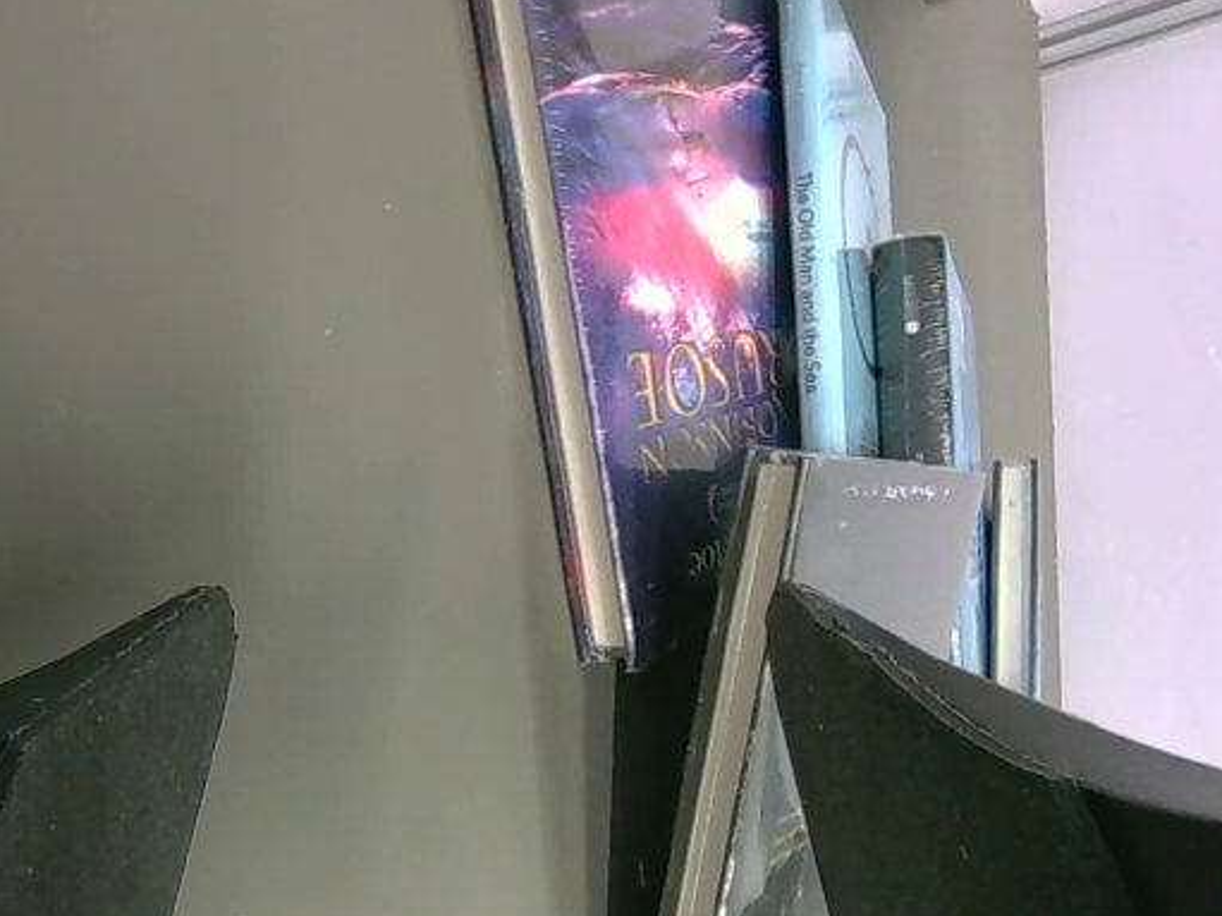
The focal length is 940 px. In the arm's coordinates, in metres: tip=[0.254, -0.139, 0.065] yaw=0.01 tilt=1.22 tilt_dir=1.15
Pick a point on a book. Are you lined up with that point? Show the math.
Book: pixel (625, 29)
Where the gripper would land if lowered straight down: (298, 611)
Error right in the image ~ 0.082 m
Error up in the image ~ 0.155 m
Image right, in the arm's axes = (cos(yaw), sin(yaw)) = (cos(0.01), sin(0.01)) = (1.000, 0.010)
Image up, in the arm's axes = (-sin(yaw), cos(yaw)) = (-0.010, 1.000)
Move = error right * image right + error up * image up = 0.082 * (1.000, 0.010) + 0.155 * (-0.010, 1.000) = (0.080, 0.156) m
Target = tip + move = (0.254, -0.139) + (0.080, 0.156) = (0.334, 0.017) m
Distance to move = sqrt(0.080**2 + 0.156**2) = 0.175 m
Lined up (within 0.02 m)? 0.175 >= 0.02, so no
